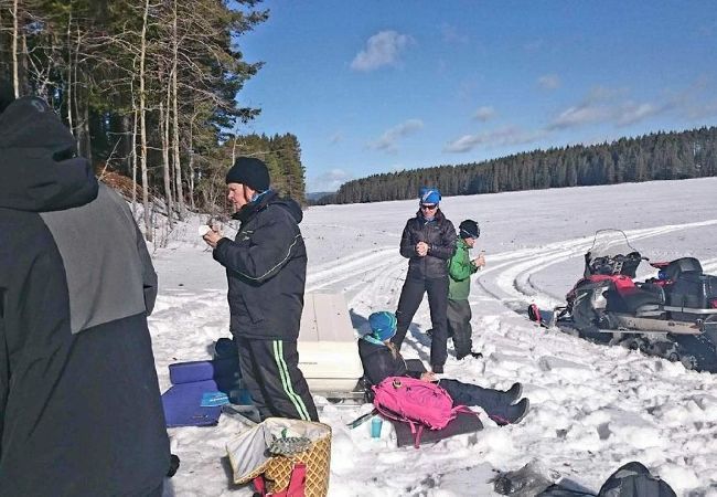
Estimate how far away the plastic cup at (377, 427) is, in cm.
430.5
